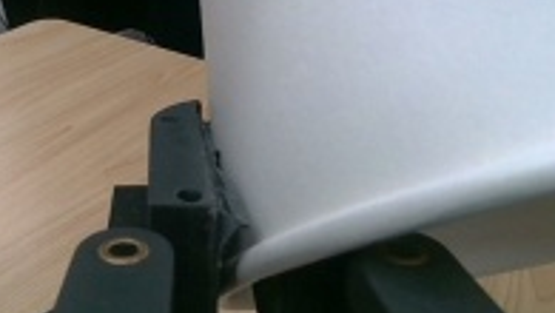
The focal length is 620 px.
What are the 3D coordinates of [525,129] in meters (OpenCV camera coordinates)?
(0.025, -0.003, 0.069)

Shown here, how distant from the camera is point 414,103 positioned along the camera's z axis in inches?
2.88

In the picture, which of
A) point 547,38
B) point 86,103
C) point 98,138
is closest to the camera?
point 547,38

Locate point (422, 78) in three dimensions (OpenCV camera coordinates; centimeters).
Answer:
(1.6, -0.9, 7.3)

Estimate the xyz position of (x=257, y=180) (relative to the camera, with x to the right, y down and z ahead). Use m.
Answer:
(-0.003, 0.003, 0.088)

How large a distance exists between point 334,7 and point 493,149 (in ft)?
0.083

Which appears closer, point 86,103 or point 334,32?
point 334,32

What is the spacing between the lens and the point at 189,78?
46.6 centimetres

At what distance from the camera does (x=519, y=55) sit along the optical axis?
0.070 meters

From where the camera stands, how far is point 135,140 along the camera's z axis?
1.269 feet

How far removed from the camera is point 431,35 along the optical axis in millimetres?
73

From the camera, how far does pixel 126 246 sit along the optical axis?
73 mm

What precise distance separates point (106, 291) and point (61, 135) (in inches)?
13.75

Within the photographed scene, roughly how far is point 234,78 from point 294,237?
0.090 feet

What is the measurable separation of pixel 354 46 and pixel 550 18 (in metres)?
0.020

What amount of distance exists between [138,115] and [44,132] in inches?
2.55

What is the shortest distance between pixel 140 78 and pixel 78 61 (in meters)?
0.065

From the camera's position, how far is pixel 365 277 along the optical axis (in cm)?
7.2

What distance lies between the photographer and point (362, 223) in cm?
7.3

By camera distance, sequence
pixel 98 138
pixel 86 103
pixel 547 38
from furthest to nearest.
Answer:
1. pixel 86 103
2. pixel 98 138
3. pixel 547 38

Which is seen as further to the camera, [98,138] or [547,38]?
[98,138]

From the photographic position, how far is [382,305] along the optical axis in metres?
0.067

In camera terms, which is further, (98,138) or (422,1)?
(98,138)
